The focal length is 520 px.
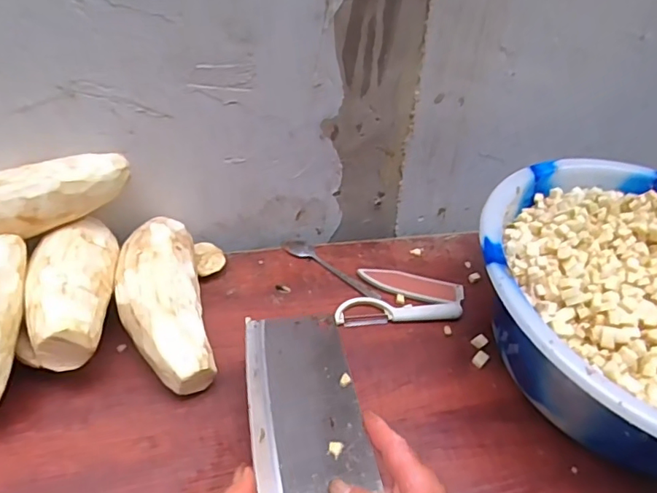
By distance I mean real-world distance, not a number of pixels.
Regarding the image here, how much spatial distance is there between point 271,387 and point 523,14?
18.25 inches

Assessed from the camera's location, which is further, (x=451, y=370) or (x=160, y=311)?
(x=451, y=370)

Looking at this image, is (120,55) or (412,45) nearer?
(120,55)

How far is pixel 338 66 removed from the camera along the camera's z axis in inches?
21.03

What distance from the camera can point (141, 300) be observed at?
1.493 ft

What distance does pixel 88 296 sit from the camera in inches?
17.43

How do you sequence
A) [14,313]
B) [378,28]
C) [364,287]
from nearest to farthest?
[14,313]
[378,28]
[364,287]

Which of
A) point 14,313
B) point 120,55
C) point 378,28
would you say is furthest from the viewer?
point 378,28

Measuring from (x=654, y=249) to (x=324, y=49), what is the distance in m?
0.390

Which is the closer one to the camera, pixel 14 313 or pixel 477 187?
pixel 14 313

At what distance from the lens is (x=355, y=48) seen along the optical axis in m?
0.529

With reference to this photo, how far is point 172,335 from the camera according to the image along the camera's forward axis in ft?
1.462

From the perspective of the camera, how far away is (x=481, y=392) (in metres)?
0.511

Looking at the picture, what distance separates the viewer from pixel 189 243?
1.728 feet

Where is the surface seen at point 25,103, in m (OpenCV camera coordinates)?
(-0.268, -0.126, 0.464)

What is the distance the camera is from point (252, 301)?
0.557m

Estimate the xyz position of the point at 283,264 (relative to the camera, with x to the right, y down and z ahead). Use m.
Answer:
(-0.052, 0.020, 0.599)

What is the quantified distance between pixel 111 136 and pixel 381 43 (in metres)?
0.284

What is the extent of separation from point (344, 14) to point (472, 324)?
343 millimetres

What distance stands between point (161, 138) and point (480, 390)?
15.80 inches

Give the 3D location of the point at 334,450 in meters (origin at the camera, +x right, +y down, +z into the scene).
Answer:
(0.004, 0.146, 0.376)

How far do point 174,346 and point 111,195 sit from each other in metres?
0.162

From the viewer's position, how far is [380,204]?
2.197 ft
